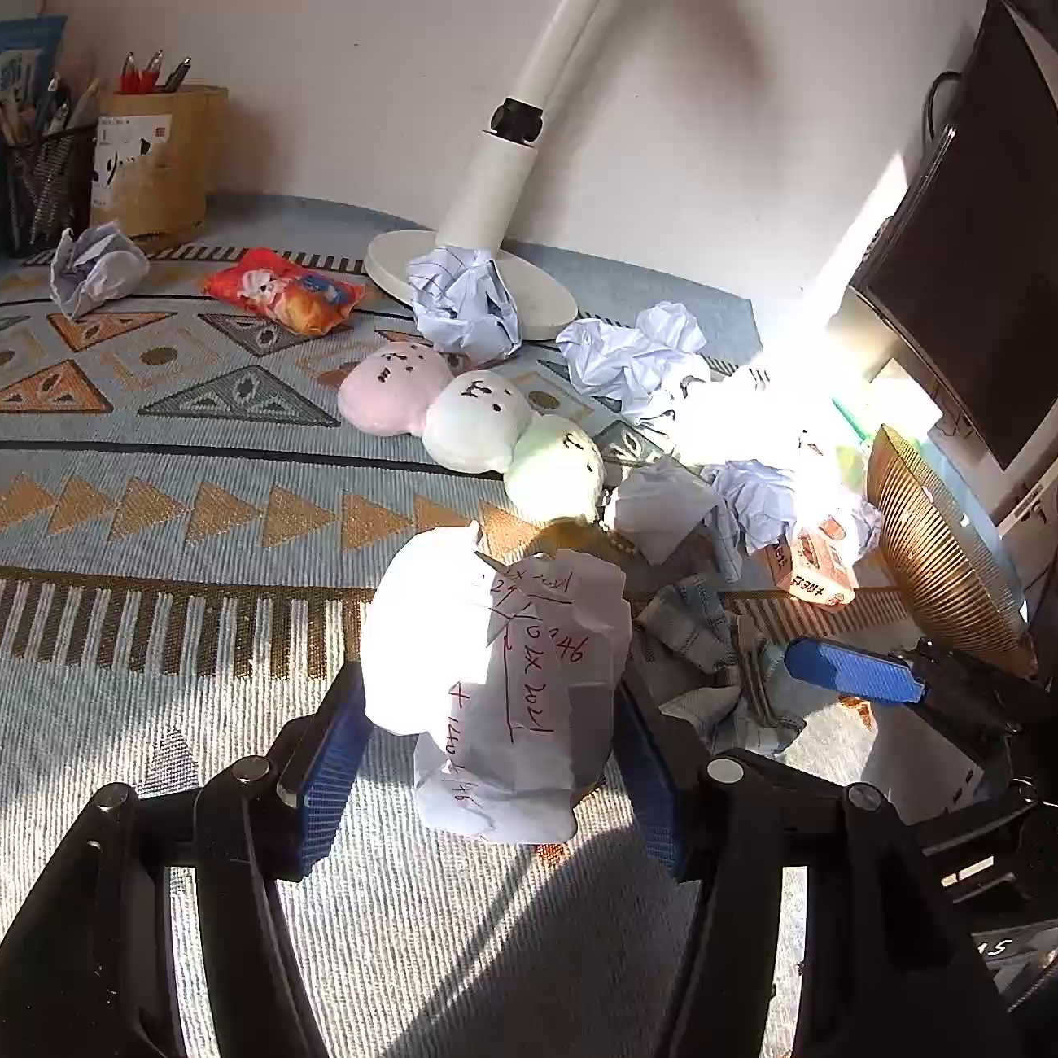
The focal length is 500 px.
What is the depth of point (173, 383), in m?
0.18
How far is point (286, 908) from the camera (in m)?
0.09
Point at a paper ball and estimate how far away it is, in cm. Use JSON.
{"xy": [499, 684], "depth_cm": 8.7}
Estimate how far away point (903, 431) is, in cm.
50.1
